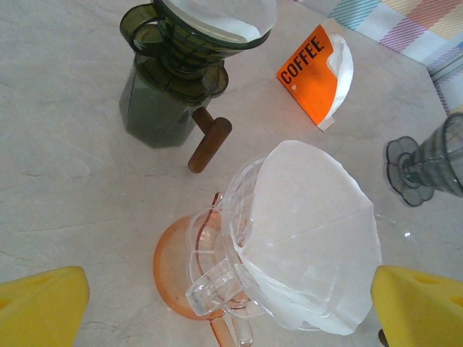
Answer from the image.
Someone says the brown wooden handle at pixel (210, 141) is nearer to the camera than the white filter at pixel (311, 231). Are they right?
Options: yes | no
=> no
To line the white filter at pixel (311, 231) up vertically with the brown wooden handle at pixel (210, 141) in the picture, must the white filter at pixel (311, 231) slide to the right?
Options: yes | no
=> no
If you slide a sheet of paper up over the printed photo from its bottom edge, which of the white filter at pixel (311, 231) or the brown wooden handle at pixel (210, 141) gets hidden first?
Options: the white filter | the brown wooden handle
=> the white filter
Would pushing the white filter at pixel (311, 231) to the left, as seen from the camera, move it toward the brown wooden handle at pixel (210, 141)?
Options: no | yes
=> yes
